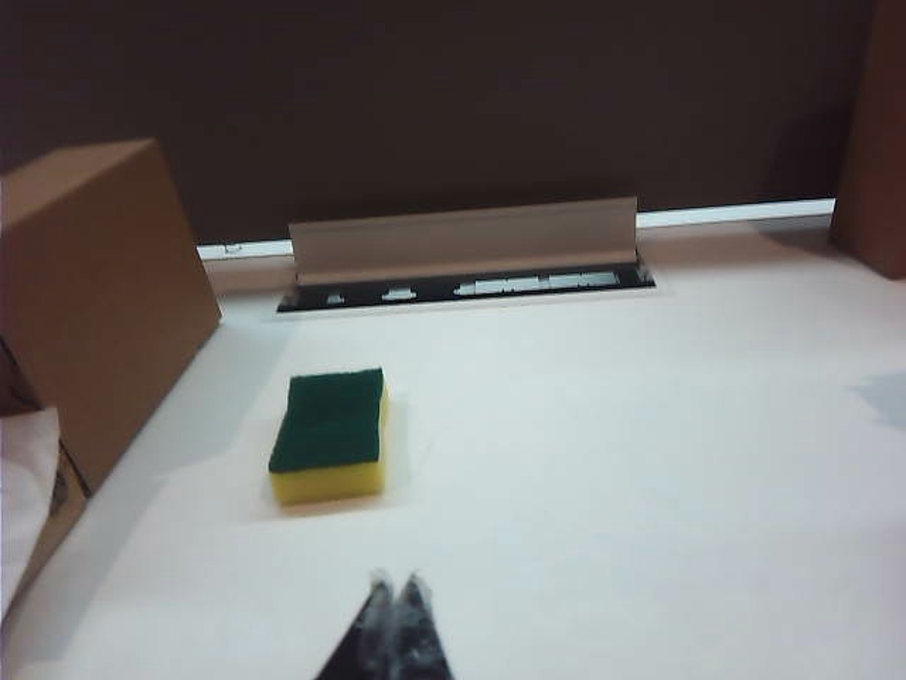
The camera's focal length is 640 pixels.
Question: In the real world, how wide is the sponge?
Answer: About 6.9 cm.

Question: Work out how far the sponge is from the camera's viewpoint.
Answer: About 41.1 cm.

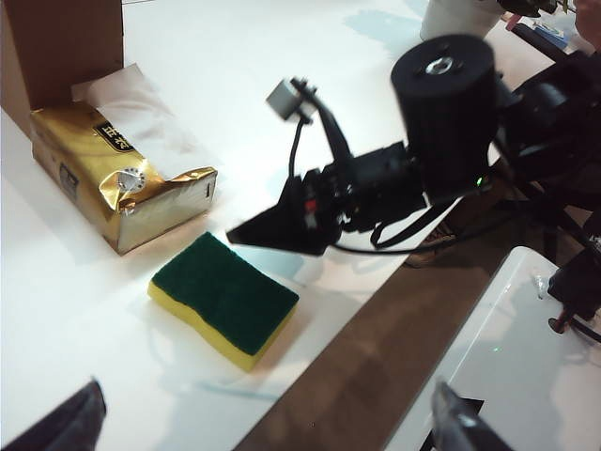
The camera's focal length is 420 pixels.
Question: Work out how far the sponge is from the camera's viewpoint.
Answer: About 34.1 cm.

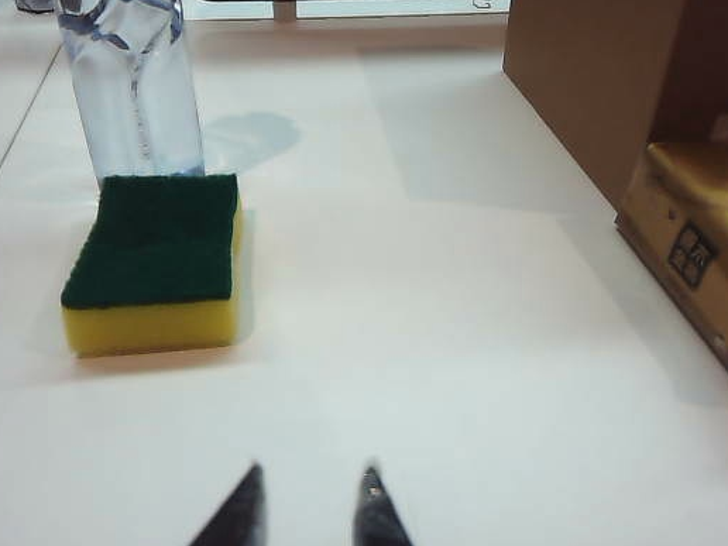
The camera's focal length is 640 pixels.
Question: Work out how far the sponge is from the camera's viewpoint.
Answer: About 27.9 cm.

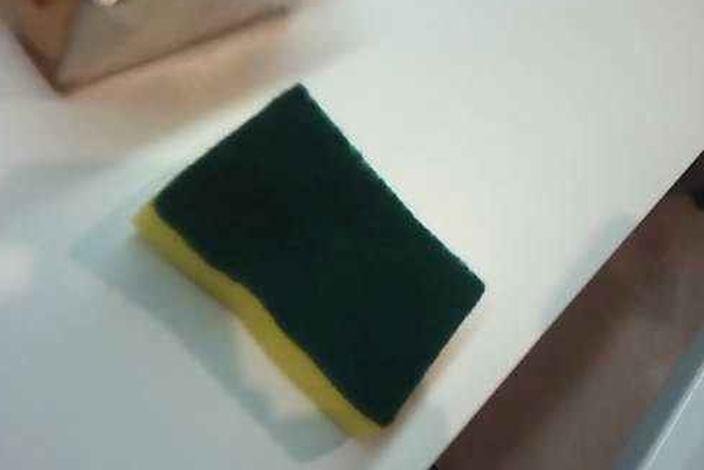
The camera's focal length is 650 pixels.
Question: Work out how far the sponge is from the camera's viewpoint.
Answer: About 21.2 cm.

